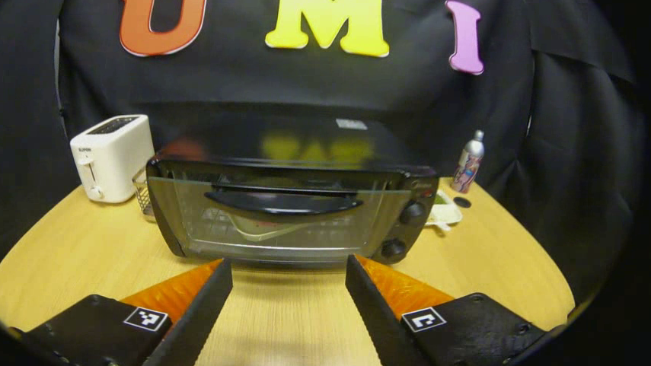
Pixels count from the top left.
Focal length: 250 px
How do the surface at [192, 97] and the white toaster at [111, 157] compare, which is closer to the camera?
the white toaster at [111, 157]
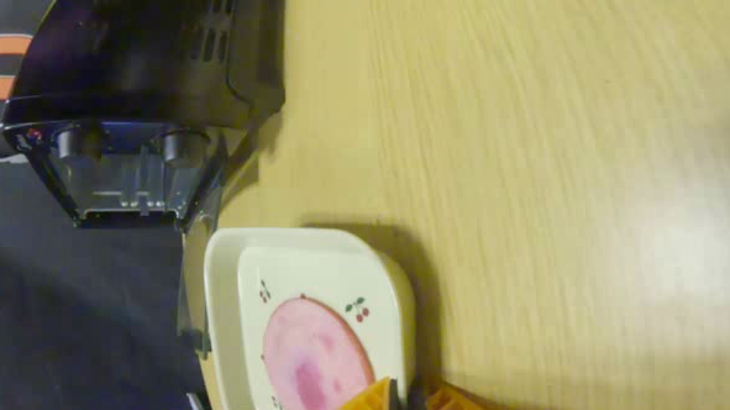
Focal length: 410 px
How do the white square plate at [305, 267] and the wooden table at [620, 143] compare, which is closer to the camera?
the wooden table
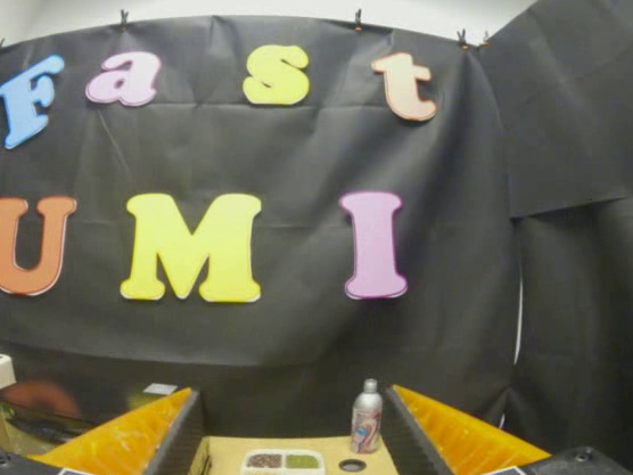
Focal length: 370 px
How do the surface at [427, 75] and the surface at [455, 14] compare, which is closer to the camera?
the surface at [427, 75]
